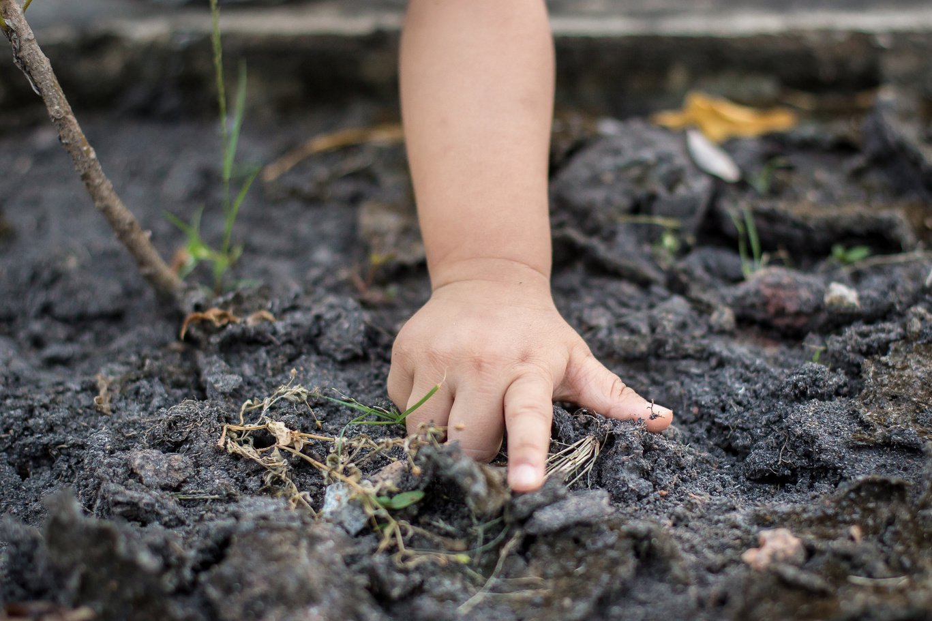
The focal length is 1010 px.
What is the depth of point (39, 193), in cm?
50.1
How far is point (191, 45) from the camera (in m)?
0.553
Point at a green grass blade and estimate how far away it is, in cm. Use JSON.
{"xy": [236, 125], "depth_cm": 40.0}
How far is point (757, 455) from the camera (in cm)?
33.2
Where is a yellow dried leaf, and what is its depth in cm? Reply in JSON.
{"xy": [725, 118], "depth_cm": 51.0}
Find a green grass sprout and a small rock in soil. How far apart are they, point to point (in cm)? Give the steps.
Green grass sprout: pixel (380, 411), depth ≈ 34.2 cm
Small rock in soil: pixel (779, 299), depth ≈ 39.0 cm
Difference in the image plane ≈ 15.5 cm
Depth difference = 39.0 − 34.2 = 4.8 cm
Straight-line distance = √(difference in the image plane² + depth difference²) = √(15.5² + 4.8²) = 16.2 cm
